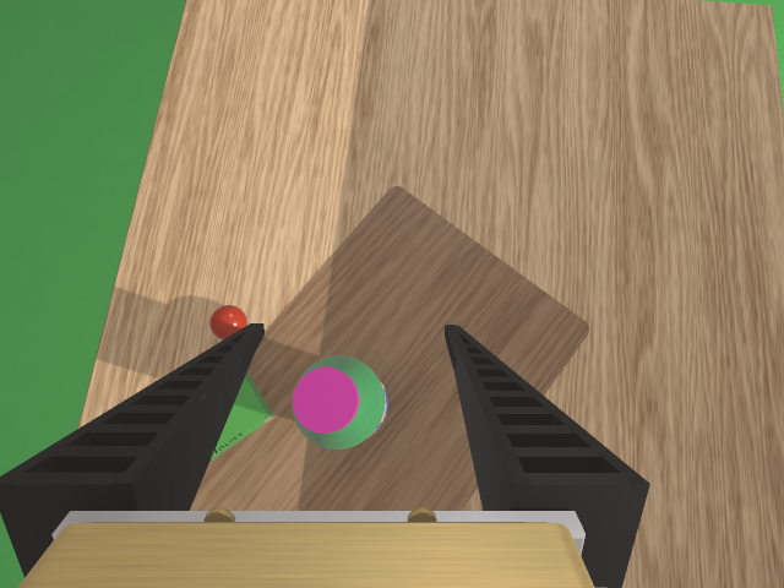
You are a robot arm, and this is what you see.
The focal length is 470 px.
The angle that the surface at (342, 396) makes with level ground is 0°.
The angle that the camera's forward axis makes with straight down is 14°.
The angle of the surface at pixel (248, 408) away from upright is 90°.
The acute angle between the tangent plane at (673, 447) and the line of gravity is 90°.
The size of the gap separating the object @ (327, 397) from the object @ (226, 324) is 7.8 centimeters.
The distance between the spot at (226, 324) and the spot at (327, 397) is 17.2 centimeters.
